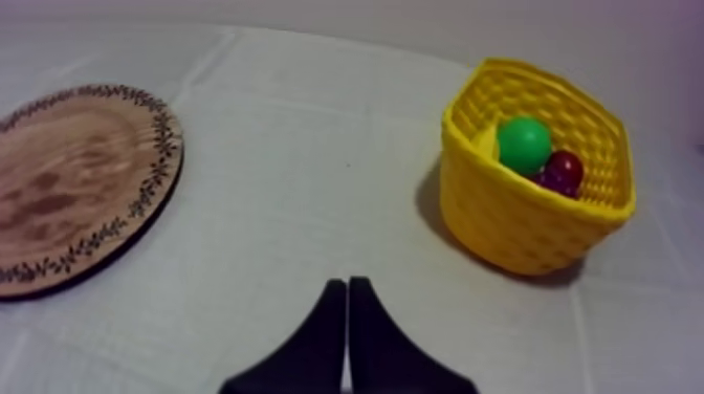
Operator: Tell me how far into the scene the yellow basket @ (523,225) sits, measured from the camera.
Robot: About 29.2 centimeters.
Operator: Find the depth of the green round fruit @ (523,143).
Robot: About 40.8 centimeters.
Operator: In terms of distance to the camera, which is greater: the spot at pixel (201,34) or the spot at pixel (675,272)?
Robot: The spot at pixel (201,34).
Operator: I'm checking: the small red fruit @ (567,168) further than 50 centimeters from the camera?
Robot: No.
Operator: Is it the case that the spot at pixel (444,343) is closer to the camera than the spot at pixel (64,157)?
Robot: Yes.
